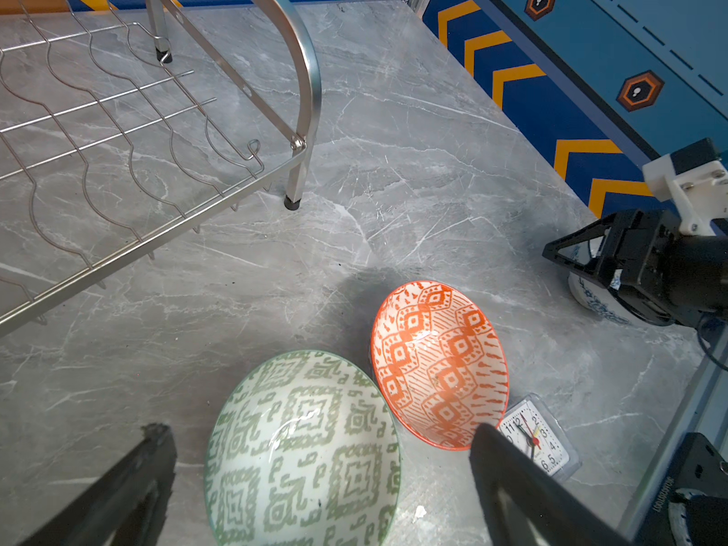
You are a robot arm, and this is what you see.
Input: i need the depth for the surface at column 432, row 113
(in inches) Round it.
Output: 18
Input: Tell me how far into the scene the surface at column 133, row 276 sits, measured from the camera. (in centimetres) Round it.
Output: 23
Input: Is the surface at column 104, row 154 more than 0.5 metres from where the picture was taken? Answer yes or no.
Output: No.
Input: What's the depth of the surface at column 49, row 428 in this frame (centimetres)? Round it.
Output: 18
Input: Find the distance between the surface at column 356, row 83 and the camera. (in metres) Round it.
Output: 0.43
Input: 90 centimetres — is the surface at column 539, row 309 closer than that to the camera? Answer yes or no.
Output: Yes.
